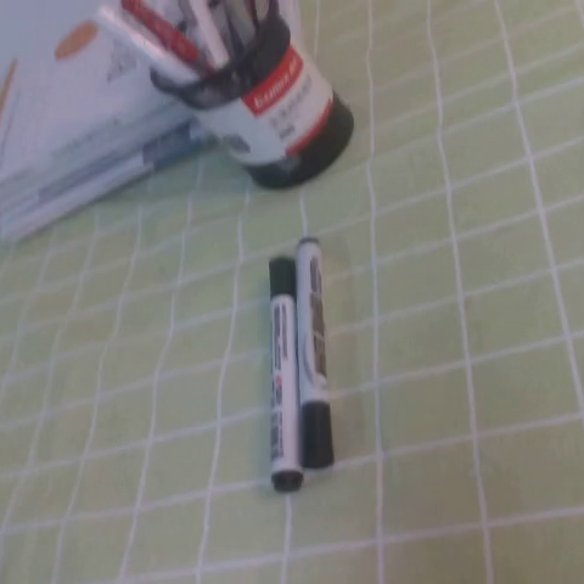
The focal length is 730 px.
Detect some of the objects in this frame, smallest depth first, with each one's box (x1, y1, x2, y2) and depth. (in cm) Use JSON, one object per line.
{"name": "black and white marker", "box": [269, 257, 303, 493], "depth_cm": 34.4}
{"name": "black and white marker", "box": [297, 237, 335, 470], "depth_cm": 35.8}
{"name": "red and white pen", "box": [122, 0, 210, 72], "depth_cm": 40.7}
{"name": "pen holder cup", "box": [151, 0, 354, 189], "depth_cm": 43.8}

